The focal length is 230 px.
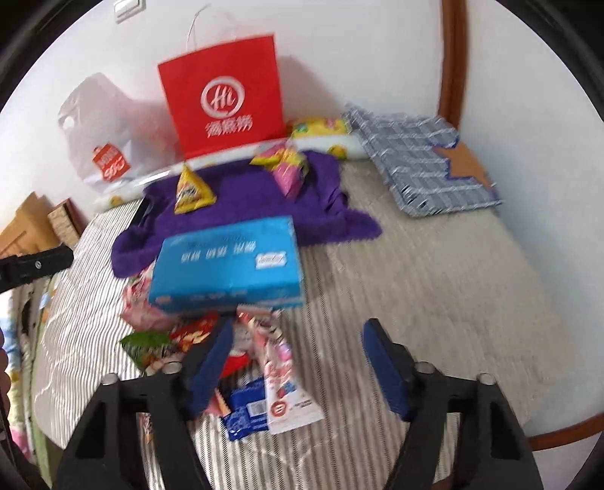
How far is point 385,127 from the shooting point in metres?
0.417

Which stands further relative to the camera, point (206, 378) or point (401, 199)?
point (401, 199)

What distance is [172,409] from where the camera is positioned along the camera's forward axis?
52 mm

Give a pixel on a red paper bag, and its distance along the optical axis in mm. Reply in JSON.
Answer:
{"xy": [223, 98], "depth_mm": 344}

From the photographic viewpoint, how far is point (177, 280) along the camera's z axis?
201 millimetres

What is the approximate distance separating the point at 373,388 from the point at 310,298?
116mm

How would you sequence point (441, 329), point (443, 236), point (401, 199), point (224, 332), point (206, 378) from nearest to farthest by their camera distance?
point (206, 378) < point (224, 332) < point (441, 329) < point (443, 236) < point (401, 199)

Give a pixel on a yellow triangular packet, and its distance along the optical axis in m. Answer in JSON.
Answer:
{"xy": [191, 190], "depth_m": 0.342}

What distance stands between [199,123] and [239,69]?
13.9 centimetres

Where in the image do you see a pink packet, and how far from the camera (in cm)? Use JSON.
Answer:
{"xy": [287, 166], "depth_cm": 32.4}

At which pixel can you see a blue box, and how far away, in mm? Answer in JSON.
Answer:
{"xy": [230, 264], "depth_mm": 208}

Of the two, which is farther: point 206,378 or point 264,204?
point 264,204

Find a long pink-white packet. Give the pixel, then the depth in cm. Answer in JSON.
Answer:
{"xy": [281, 381], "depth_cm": 15.8}

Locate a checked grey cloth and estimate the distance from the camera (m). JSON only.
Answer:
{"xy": [415, 158], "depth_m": 0.370}

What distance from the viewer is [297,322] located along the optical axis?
23.1 cm

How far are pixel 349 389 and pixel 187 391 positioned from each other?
163mm

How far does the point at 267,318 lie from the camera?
0.698 feet

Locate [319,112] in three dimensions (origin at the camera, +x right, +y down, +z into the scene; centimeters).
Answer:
(5.5, -38.1, 49.8)

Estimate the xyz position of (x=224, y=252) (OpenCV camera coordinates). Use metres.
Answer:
(-0.071, -0.010, 0.217)

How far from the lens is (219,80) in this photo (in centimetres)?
31.3

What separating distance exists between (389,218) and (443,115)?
47.7 centimetres

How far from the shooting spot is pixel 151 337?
185mm

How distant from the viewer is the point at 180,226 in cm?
33.6
